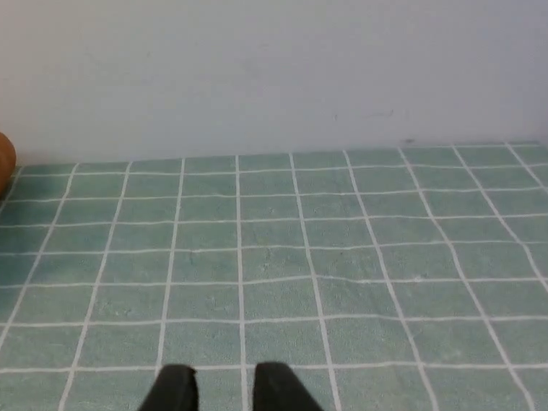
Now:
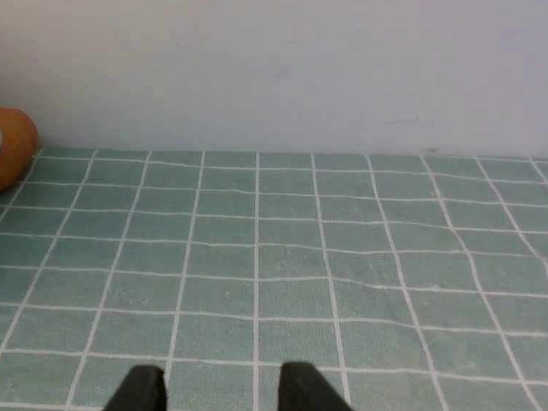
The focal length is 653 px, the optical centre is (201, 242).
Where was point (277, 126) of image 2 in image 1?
[254, 128]
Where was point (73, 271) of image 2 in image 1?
[58, 287]
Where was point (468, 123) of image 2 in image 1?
[443, 113]
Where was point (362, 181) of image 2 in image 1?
[341, 178]
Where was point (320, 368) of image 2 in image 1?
[304, 366]
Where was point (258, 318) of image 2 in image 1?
[244, 321]
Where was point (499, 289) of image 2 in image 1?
[481, 275]
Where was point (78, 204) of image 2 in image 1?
[60, 219]
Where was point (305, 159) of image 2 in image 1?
[284, 160]
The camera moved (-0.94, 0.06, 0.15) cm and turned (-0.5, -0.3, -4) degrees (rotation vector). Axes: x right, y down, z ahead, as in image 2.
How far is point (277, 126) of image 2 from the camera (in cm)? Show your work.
Same point in image 1: (254, 128)
Lens distortion: small
Corrected for the turn = (254, 128) rotated by (0.5, 0.3, 4) degrees = (266, 126)
Parallax in x = 266 − 277 = -11 px
Pixels from centre = 266 − 201 = 65 px
Depth = (focal length × move right − pixels from centre × move ahead) ÷ parallax = (653 × (-0.94) − 65 × 0.15) ÷ (-11) = (-613.82 − 9.75) ÷ (-11) = -623.57 ÷ (-11) = 56.7 cm
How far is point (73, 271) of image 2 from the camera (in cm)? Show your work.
Same point in image 1: (58, 287)
Lens distortion: small
Corrected for the turn = (58, 287) rotated by (0.5, 0.3, 4) degrees = (59, 271)
Parallax in x = 59 − 73 = -14 px
Pixels from centre = 59 − 201 = -142 px
Depth = (focal length × move right − pixels from centre × move ahead) ÷ parallax = (653 × (-0.94) − (-142) × 0.15) ÷ (-14) = (-613.82 − (-21.3)) ÷ (-14) = -592.52 ÷ (-14) = 42.3 cm
